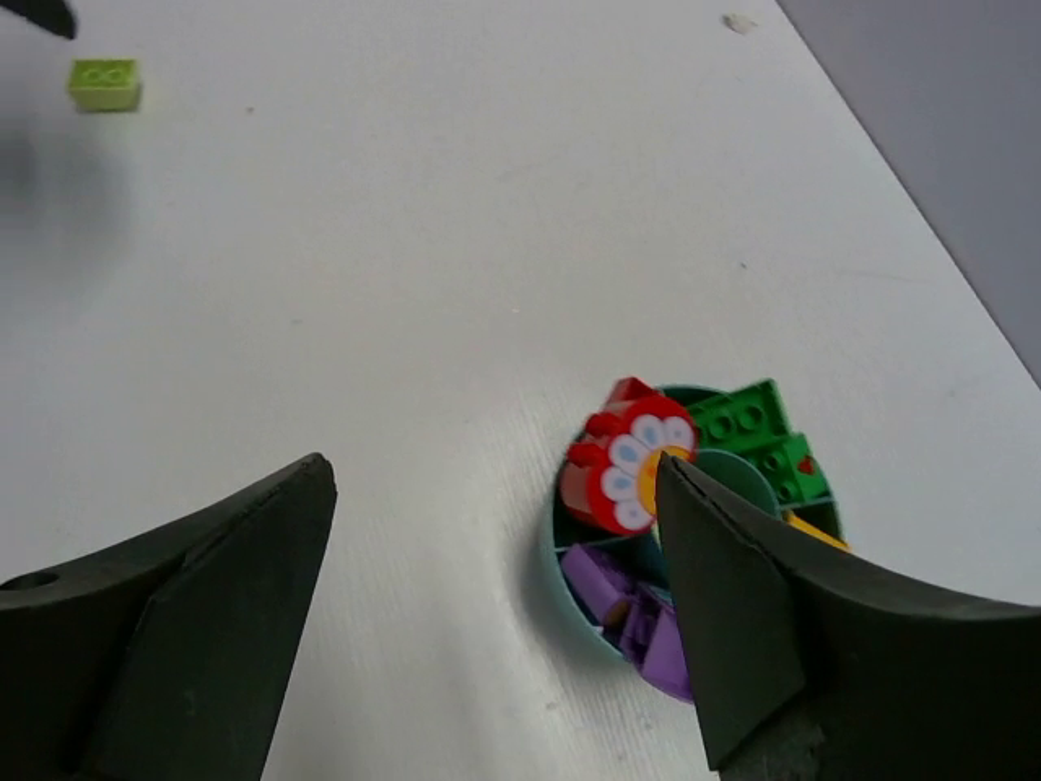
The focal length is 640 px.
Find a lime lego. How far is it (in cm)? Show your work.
Position in the image: (106, 83)
Endpoints: (67, 86), (140, 86)
Size in the image = 140 - 67 = 73 px
Physical size ≈ 5.4 cm
Depth = focal length · physical size / size in the image = 640 · 5.4 / 73 = 47.3 cm
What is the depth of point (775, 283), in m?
0.481
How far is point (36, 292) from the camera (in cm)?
43.8
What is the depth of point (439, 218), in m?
0.482
